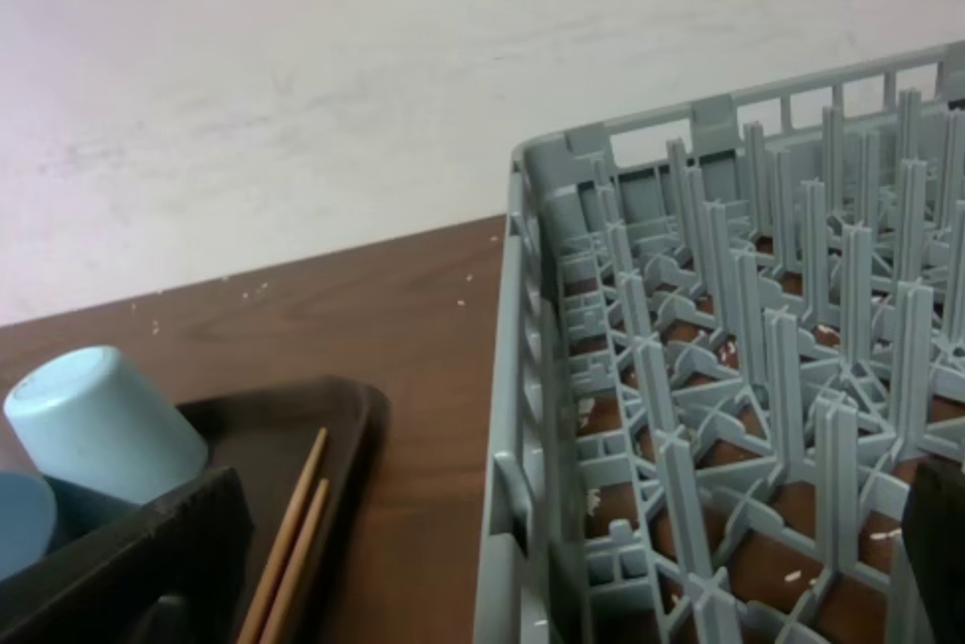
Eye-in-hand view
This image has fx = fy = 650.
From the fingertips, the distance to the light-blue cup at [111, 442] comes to 35.5 centimetres.
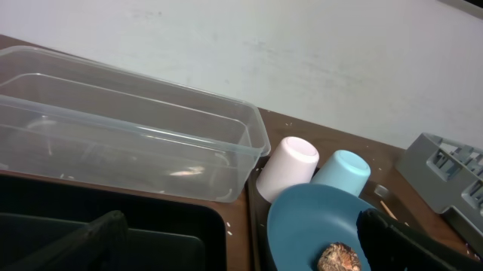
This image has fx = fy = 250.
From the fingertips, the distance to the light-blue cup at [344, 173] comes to 28.7 centimetres.
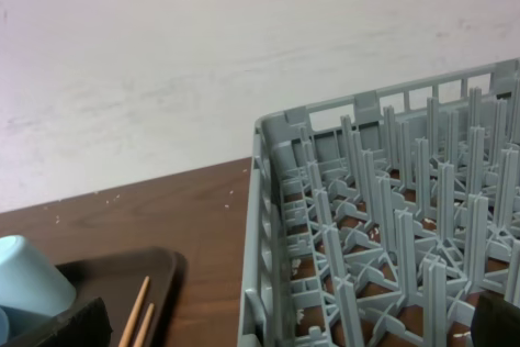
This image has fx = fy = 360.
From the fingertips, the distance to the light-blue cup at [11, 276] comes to 34.8 centimetres.
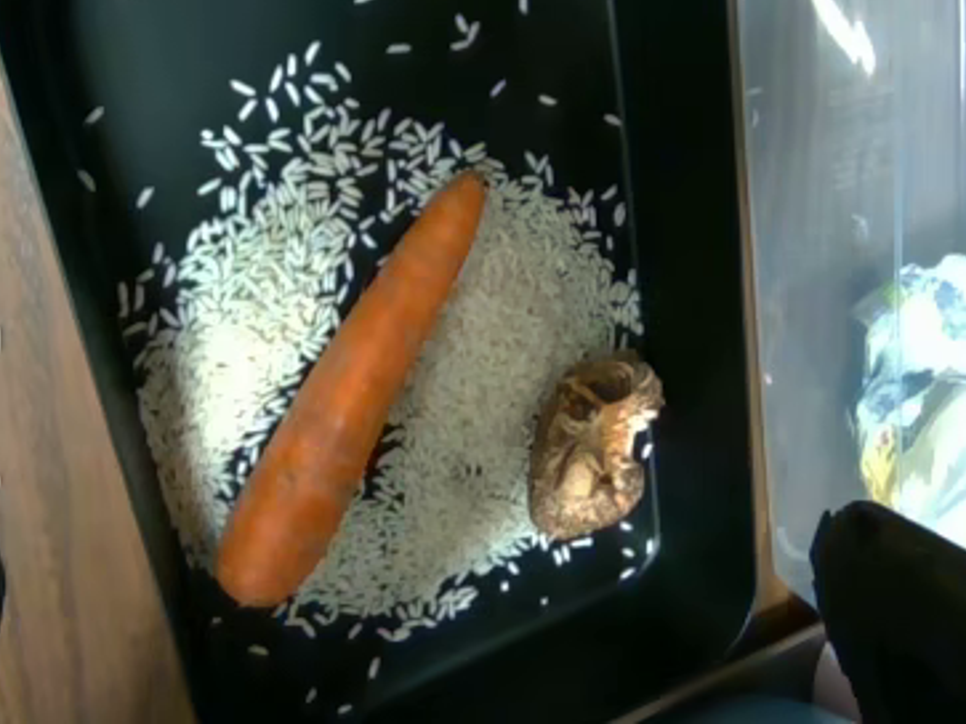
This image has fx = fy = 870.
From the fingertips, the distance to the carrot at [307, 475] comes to 14.5 centimetres.
